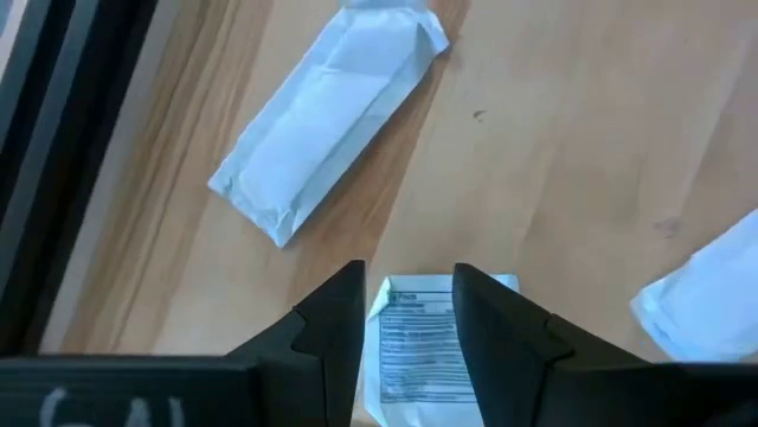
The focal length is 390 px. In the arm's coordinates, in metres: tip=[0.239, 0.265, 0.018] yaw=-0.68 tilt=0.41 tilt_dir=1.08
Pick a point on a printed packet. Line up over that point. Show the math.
Printed packet: pixel (413, 310)
Spot straight below the gripper: (416, 278)
Offset right in the picture ≈ -0.001 m
Offset up in the picture ≈ -0.010 m
Picture right, in the arm's axes = (cos(yaw), sin(yaw)) = (cos(-0.68), sin(-0.68)) = (0.778, -0.629)
Picture up, in the arm's axes = (-sin(yaw), cos(yaw)) = (0.629, 0.778)
Move = offset right × picture right + offset up × picture up = -0.001 × (0.778, -0.629) + (-0.010) × (0.629, 0.778) = (-0.007, -0.007) m
New position = tip + move = (0.239, 0.265) + (-0.007, -0.007) = (0.232, 0.258) m
Distance to move = √((-0.007)² + (-0.007)²) = 0.010 m
Lined up before the move (within 0.02 m)? 0.010 < 0.02, so yes
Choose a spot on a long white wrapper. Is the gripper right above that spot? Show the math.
Long white wrapper: pixel (326, 119)
Spot straight below the gripper: (416, 278)
Offset right in the picture ≈ -0.027 m
Offset up in the picture ≈ 0.050 m
Picture right, in the arm's axes = (cos(yaw), sin(yaw)) = (cos(-0.68), sin(-0.68)) = (0.778, -0.629)
Picture up, in the arm's axes = (-sin(yaw), cos(yaw)) = (0.629, 0.778)
Move = offset right × picture right + offset up × picture up = -0.027 × (0.778, -0.629) + 0.050 × (0.629, 0.778) = (0.010, 0.056) m
New position = tip + move = (0.239, 0.265) + (0.010, 0.056) = (0.249, 0.321) m
Distance to move = √(0.010² + 0.056²) = 0.057 m
Lined up (within 0.02 m)? 0.057 ≥ 0.02, so no
